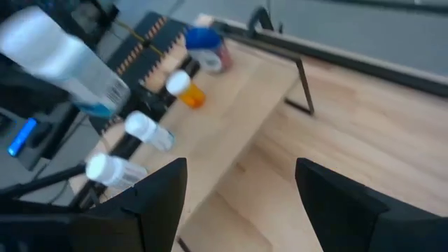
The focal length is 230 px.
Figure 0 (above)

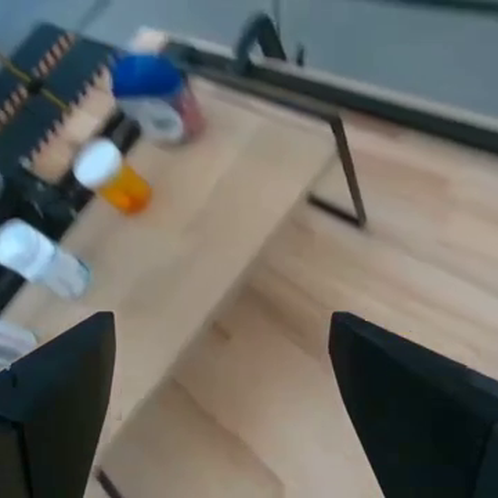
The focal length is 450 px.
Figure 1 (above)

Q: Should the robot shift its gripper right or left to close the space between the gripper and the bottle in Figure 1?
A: Left
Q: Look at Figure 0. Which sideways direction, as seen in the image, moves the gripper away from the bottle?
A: Right
